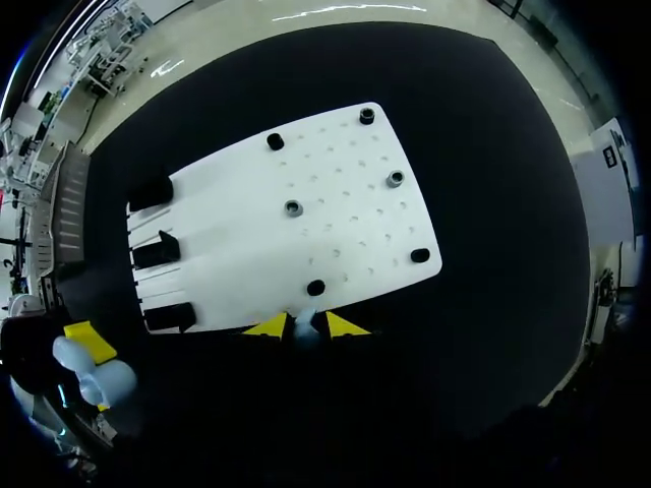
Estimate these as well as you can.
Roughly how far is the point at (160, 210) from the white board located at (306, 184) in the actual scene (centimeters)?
Approximately 15.2 cm
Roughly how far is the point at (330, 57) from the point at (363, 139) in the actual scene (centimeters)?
Approximately 12.9 cm
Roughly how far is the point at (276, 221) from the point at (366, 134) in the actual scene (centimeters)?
Approximately 10.4 cm
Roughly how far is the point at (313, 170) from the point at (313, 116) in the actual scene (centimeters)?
Approximately 5.4 cm
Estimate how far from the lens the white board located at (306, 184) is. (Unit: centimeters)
Approximately 16.4 cm
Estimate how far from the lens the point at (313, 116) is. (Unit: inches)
Approximately 6.7 in
